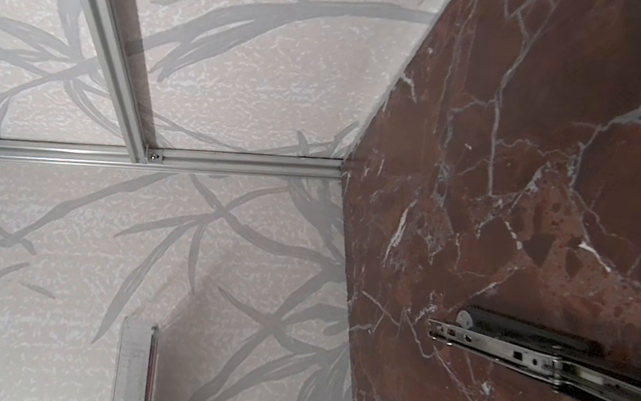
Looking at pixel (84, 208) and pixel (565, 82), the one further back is pixel (84, 208).
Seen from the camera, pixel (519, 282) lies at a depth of 0.40 m.
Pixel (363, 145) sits 0.77 m from the camera.
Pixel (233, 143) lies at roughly 0.87 m from the camera.
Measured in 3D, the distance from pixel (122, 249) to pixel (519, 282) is 0.67 m.
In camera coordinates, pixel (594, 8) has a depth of 0.35 m.
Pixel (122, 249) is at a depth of 0.81 m.
